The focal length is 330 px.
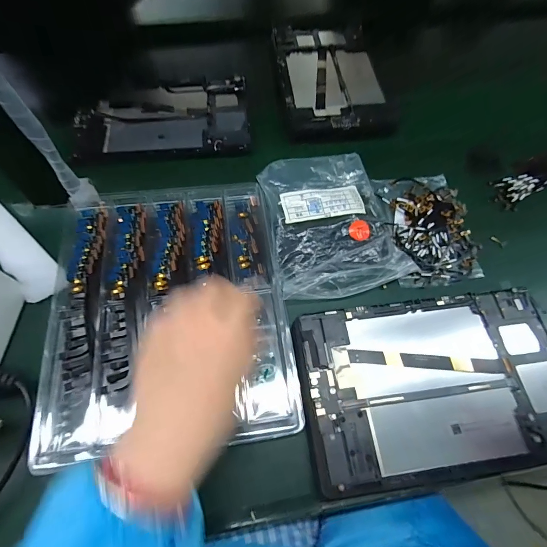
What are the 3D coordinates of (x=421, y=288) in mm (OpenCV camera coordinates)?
(162, 17, 366)

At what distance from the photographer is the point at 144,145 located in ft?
1.46

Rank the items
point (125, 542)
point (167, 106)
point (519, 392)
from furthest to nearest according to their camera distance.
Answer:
point (167, 106) > point (519, 392) > point (125, 542)

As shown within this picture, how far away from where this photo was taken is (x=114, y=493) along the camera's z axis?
173 mm

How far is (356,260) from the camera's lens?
361mm

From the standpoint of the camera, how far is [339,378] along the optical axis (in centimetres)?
30.1

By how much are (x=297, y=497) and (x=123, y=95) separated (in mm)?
548

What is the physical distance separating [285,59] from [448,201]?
327 mm

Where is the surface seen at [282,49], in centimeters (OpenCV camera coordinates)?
(1.5, -35.8, 53.4)

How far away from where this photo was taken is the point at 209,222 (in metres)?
0.37

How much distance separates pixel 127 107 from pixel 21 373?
0.37 m

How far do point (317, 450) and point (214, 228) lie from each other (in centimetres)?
24.0

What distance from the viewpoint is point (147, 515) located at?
17.3 centimetres

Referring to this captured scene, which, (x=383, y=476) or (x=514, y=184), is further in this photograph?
(x=514, y=184)

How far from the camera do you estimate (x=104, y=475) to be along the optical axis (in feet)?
0.59

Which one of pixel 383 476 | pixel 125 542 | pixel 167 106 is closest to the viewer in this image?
pixel 125 542

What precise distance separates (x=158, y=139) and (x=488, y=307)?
0.44 m

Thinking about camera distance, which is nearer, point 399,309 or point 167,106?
point 399,309

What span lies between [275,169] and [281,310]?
173mm

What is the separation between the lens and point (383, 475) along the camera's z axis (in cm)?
27.0

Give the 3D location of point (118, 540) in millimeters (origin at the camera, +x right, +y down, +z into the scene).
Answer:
(-77, 132, 165)

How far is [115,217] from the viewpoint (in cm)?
36.9

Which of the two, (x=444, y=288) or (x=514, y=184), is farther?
(x=514, y=184)
